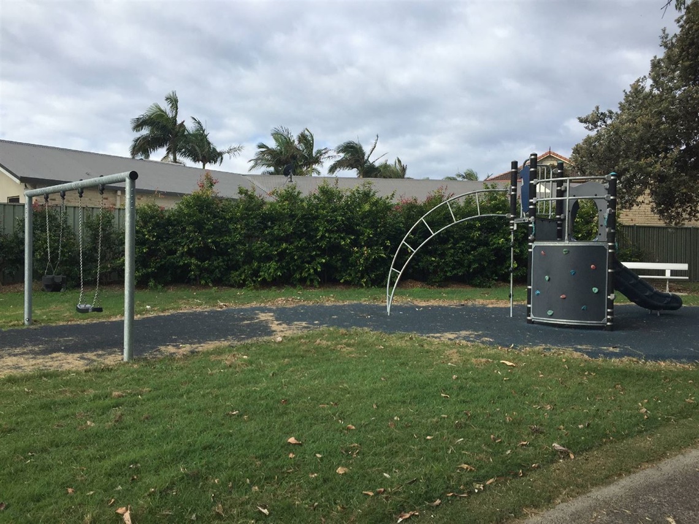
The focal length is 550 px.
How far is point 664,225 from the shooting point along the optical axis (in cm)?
2209

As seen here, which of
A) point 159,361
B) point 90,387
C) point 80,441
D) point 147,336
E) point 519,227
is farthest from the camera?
point 519,227

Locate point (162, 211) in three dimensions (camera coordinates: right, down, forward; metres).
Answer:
(-5.32, -1.45, 15.60)

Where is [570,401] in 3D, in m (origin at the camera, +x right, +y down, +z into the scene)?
(2.13, 1.34, 5.27)

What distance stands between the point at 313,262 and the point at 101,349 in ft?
29.4

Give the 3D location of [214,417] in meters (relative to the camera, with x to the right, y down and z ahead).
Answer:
(-1.11, 1.28, 4.51)

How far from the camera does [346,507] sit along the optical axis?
10.4ft

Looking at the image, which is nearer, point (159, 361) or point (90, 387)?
point (90, 387)

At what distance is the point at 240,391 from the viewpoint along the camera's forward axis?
17.3 feet

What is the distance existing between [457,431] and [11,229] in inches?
571

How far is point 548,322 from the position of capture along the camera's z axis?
9945mm

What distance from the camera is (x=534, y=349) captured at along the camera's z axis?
7707 mm

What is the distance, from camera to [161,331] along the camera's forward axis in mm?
8680

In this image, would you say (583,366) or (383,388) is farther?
(583,366)

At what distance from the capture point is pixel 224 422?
4414 mm

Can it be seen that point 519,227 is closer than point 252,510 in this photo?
No

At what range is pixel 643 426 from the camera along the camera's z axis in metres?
4.71

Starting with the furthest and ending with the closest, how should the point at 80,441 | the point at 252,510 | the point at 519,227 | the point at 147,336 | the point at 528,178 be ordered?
the point at 519,227
the point at 528,178
the point at 147,336
the point at 80,441
the point at 252,510

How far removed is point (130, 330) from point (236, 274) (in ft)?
29.7

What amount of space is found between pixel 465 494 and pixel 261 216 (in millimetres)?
13270

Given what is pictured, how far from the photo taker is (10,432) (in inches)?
163

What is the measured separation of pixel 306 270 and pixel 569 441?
11937mm

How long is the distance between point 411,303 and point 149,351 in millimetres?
7095
